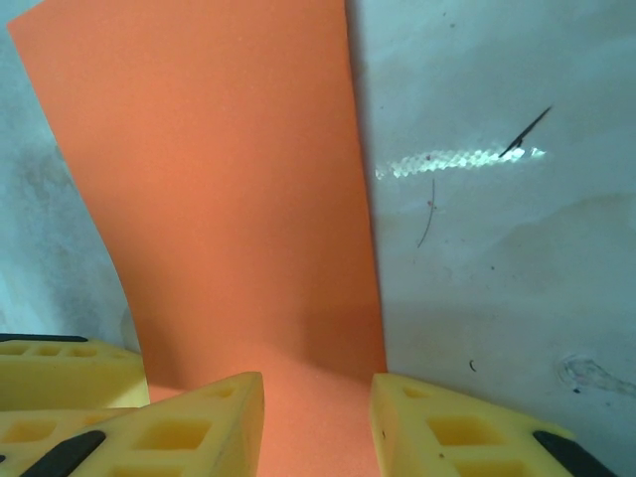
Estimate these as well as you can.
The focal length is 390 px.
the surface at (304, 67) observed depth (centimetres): 8
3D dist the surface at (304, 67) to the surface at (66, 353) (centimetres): 14
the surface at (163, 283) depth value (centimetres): 13
